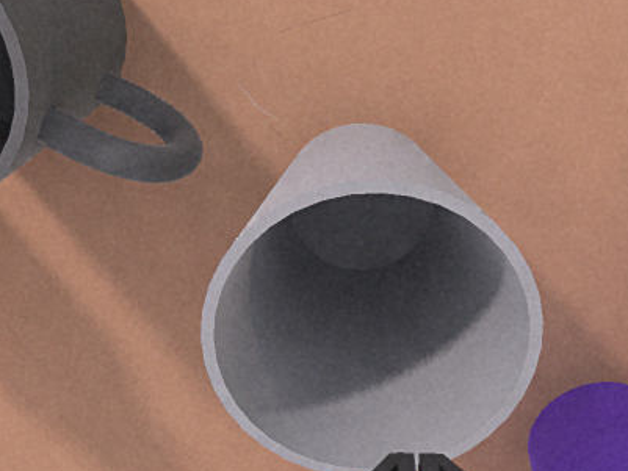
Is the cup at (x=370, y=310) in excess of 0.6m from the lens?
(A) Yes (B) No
B
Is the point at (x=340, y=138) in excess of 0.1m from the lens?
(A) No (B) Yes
B
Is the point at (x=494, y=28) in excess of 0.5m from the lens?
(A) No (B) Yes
A
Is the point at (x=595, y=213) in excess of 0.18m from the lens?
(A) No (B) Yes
B
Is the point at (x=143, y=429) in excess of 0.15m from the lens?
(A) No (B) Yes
B
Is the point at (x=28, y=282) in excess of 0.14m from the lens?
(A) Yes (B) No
A
